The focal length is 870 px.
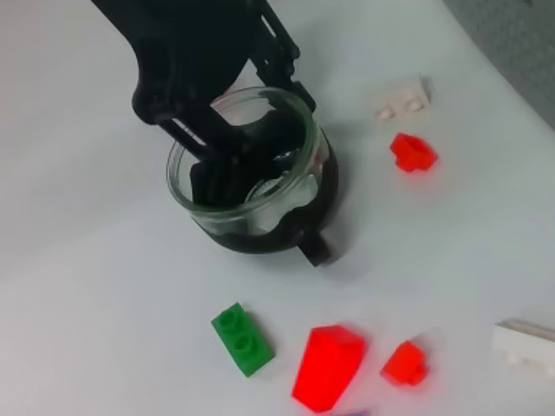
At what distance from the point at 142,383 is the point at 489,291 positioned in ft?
0.55

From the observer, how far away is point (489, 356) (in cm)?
35.4

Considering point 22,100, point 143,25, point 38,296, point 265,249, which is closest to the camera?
point 143,25

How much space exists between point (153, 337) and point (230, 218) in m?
0.08

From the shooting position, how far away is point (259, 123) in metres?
0.43

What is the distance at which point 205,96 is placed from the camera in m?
0.38

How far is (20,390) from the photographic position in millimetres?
451

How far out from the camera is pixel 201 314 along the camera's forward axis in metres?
0.43

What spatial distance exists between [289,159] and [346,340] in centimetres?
10.3

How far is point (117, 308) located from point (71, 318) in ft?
0.09

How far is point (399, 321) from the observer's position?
380mm

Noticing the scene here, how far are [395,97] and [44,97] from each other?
25.2 centimetres

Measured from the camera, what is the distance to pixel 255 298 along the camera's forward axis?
421 mm

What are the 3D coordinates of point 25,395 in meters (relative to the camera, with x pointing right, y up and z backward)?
(-0.122, -0.091, -0.448)

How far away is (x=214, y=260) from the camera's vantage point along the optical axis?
44.4 cm

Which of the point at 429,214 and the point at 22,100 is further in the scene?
the point at 22,100

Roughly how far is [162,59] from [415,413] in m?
0.18

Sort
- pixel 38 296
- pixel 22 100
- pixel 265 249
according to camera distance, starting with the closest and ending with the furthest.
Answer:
pixel 265 249 < pixel 38 296 < pixel 22 100

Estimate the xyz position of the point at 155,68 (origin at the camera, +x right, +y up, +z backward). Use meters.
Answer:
(-0.051, 0.058, -0.367)

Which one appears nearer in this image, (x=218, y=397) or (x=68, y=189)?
(x=218, y=397)

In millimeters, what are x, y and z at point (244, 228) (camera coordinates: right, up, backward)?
(-15, -10, -405)

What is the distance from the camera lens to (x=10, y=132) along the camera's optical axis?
22.77 inches

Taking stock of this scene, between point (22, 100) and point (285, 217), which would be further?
point (22, 100)
